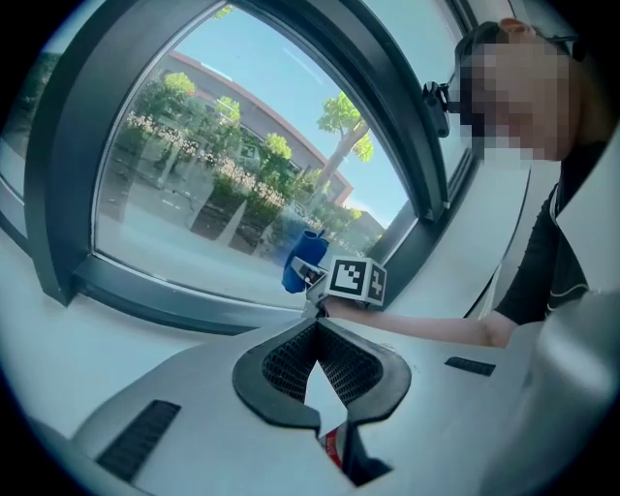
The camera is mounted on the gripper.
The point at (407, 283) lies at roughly 52.7 cm from the camera.
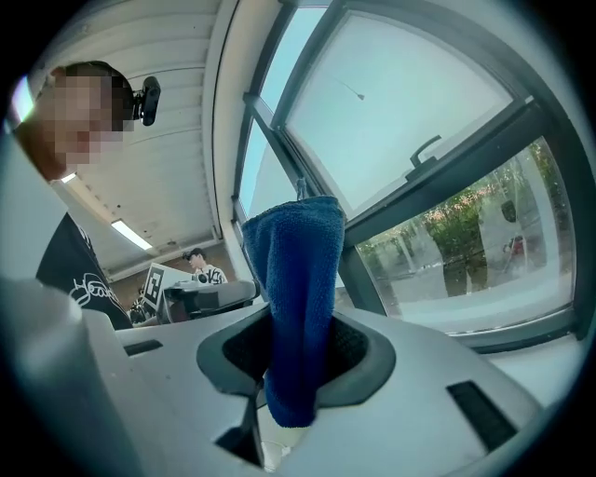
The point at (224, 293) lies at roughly 15.4 cm from the camera.
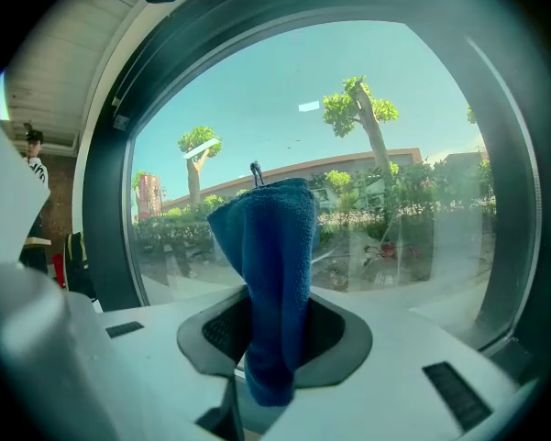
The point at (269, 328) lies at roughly 7.4 cm from the camera.
